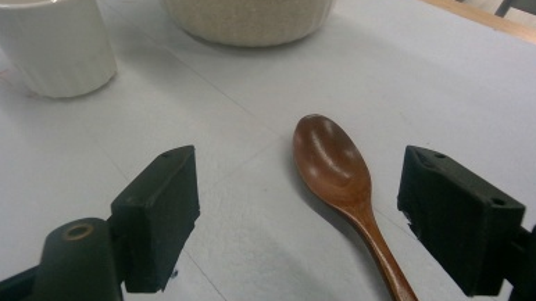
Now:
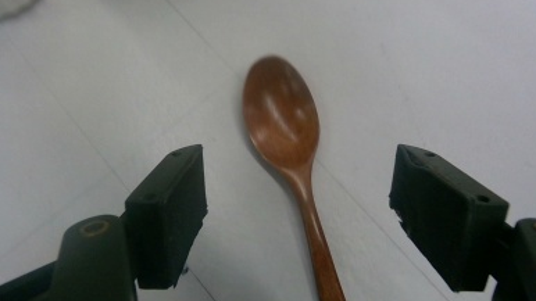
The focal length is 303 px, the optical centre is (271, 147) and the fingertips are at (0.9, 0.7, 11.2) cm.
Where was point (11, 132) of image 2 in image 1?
[59, 187]
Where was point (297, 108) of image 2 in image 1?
[345, 150]
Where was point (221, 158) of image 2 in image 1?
[274, 206]
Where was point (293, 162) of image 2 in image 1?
[350, 200]
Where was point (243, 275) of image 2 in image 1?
out of view
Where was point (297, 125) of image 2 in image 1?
[348, 164]
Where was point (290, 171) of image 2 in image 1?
[348, 209]
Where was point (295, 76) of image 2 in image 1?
[337, 127]
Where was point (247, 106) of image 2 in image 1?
[299, 152]
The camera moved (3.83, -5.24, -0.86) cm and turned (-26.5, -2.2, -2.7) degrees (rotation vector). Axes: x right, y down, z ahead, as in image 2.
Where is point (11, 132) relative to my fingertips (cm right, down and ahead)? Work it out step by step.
Same point in image 1: (59, 187)
Lens distortion: small
Without the rotation = (59, 187) rotated by (26.5, 2.2, 2.7) degrees = (67, 33)
Shift in y = 33 − 132 = -99 px
Pixels from centre = 33 − 147 = -114 px
Depth = (focal length × move down − pixels from centre × move ahead) / shift = (303 × (-5.24) − (-114) × (-0.86)) / (-99) = (-1587.72 − 98.04) / (-99) = -1685.76 / (-99) = 17.0 cm
Right of the camera = (x − centre x) × depth / focal length = (11 − 271) × 17.0 / 303 = -14.6 cm
Down from the camera = (y − centre y) × depth / focal length = (132 − 147) × 17.0 / 303 = -0.8 cm
Offset = (right, down, depth) − fingertips = (-14.6, -0.8, 17.0) − (0.9, 0.7, 11.2) = (-15.5, -1.5, 5.8) cm
Between the fingers? no
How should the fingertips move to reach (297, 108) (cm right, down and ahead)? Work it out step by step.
Same point in image 1: (345, 150)
Lens distortion: small
Without the rotation = (345, 150) rotated by (26.5, 2.2, 2.7) degrees = (370, 3)
Shift in y = 3 − 108 = -105 px
Pixels from centre = 3 − 147 = -144 px
Depth = (focal length × move down − pixels from centre × move ahead) / shift = (303 × (-5.24) − (-144) × (-0.86)) / (-105) = (-1587.72 − 123.84) / (-105) = -1711.56 / (-105) = 16.3 cm
Right of the camera = (x − centre x) × depth / focal length = (297 − 271) × 16.3 / 303 = 1.4 cm
Down from the camera = (y − centre y) × depth / focal length = (108 − 147) × 16.3 / 303 = -2.1 cm
Offset = (right, down, depth) − fingertips = (1.4, -2.1, 16.3) − (0.9, 0.7, 11.2) = (0.5, -2.8, 5.1) cm
Between the fingers? no
